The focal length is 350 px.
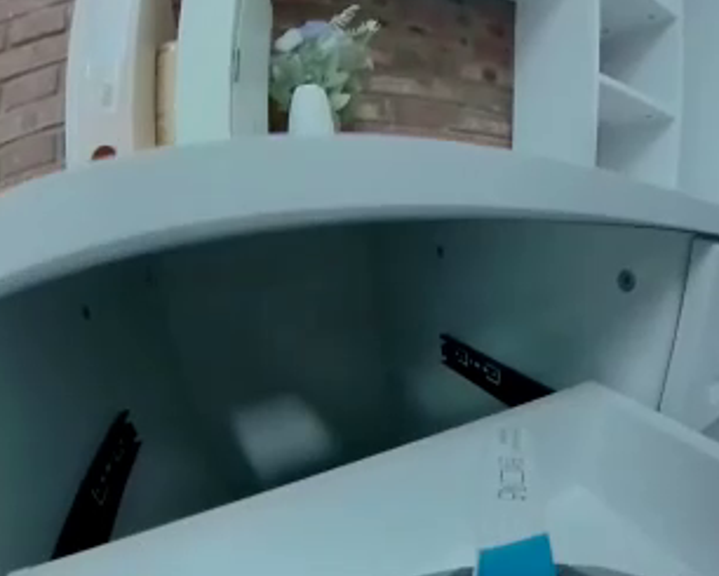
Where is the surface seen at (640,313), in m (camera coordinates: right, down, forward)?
(0.178, 0.006, 0.185)

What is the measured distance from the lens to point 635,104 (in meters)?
0.561

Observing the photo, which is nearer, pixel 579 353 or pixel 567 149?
pixel 579 353

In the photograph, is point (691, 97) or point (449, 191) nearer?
point (449, 191)

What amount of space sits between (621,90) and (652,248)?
1.820ft

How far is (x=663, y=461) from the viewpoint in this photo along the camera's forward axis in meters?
0.130

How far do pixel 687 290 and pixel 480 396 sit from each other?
24.9cm

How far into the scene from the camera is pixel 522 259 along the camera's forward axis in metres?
0.286

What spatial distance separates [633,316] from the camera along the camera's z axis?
190 mm

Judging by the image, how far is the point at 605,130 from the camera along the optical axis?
753 millimetres

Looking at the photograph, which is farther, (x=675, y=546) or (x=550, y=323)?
(x=550, y=323)

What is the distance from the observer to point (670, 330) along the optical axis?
16.4cm

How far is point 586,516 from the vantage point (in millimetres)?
160

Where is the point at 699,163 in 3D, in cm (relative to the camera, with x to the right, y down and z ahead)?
(88.5, -44.1, 72.9)

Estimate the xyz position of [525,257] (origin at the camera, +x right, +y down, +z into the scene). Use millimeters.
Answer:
(134, -31, 283)

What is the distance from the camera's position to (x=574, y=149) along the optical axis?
56.4 centimetres

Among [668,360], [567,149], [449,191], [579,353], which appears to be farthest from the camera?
[567,149]

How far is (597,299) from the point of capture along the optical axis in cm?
21.6

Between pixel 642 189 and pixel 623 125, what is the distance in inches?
33.44

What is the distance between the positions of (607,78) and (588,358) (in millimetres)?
568

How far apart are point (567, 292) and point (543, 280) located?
2.6 centimetres

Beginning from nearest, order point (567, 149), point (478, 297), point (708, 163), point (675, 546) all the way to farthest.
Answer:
1. point (675, 546)
2. point (478, 297)
3. point (567, 149)
4. point (708, 163)

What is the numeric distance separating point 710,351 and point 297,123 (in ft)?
1.961
